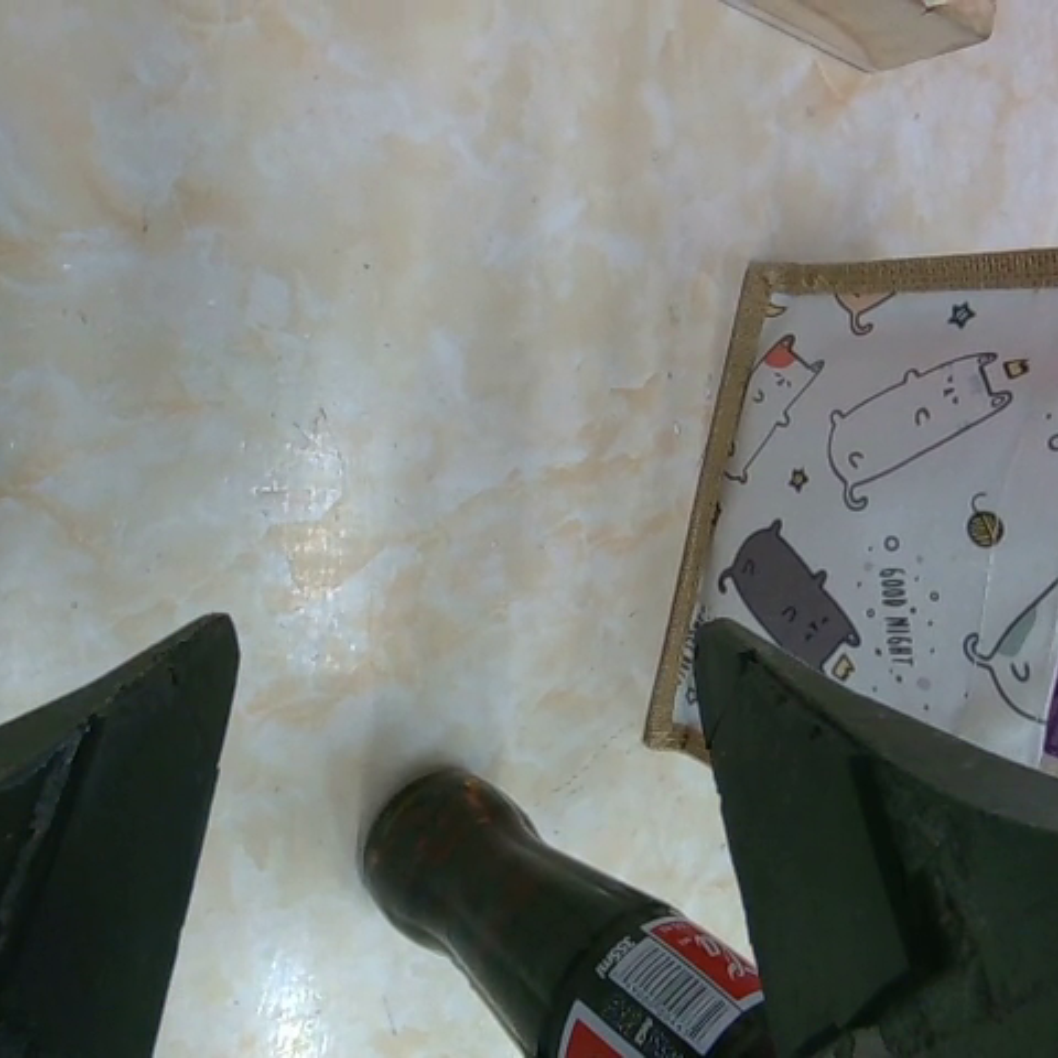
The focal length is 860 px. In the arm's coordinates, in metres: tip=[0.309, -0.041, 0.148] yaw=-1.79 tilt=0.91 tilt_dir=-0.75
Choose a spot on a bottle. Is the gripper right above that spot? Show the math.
Bottle: at (589, 968)
Spot straight below the gripper: (231, 550)
Gap right in the picture ≈ 0.059 m
Gap up in the picture ≈ -0.103 m
Picture right, in the arm's axes = (cos(yaw), sin(yaw)) = (cos(-1.79), sin(-1.79)) = (-0.217, -0.976)
Picture up, in the arm's axes = (-sin(yaw), cos(yaw)) = (0.976, -0.217)
Move = gap right × picture right + gap up × picture up = 0.059 × (-0.217, -0.976) + (-0.103) × (0.976, -0.217) = (-0.113, -0.035) m
Target = tip + move = (0.309, -0.041) + (-0.113, -0.035) = (0.196, -0.076) m
Distance to move = √((-0.113)² + (-0.035)²) = 0.118 m
Lined up (within 0.02 m)? 0.118 ≥ 0.02, so no
